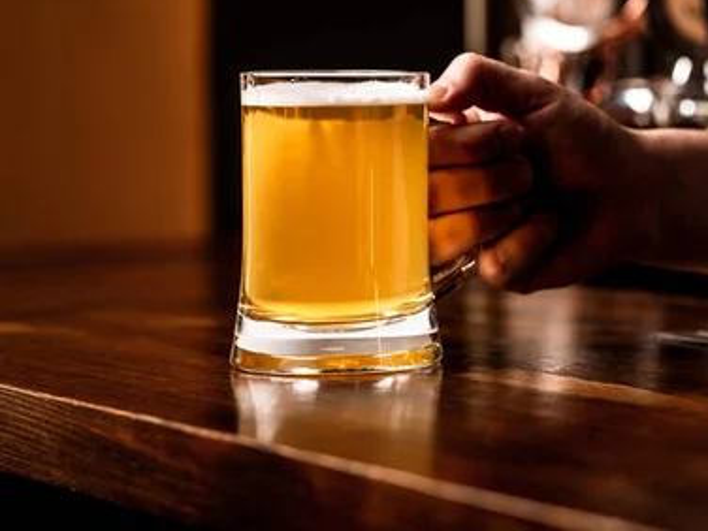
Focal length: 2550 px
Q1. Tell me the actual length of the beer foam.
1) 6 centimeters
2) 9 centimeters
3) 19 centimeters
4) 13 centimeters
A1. 2) 9 centimeters

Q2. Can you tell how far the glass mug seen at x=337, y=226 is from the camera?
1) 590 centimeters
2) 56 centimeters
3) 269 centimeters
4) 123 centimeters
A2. 4) 123 centimeters

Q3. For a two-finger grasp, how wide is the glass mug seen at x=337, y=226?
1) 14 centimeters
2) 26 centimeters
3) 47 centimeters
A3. 1) 14 centimeters

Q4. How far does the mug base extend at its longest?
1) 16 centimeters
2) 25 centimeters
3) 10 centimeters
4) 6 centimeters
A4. 3) 10 centimeters

